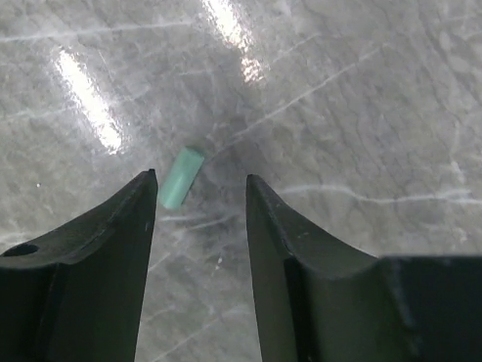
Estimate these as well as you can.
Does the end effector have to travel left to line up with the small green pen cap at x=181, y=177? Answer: Yep
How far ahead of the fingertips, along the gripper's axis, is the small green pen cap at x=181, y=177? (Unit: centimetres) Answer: Roughly 2.5cm
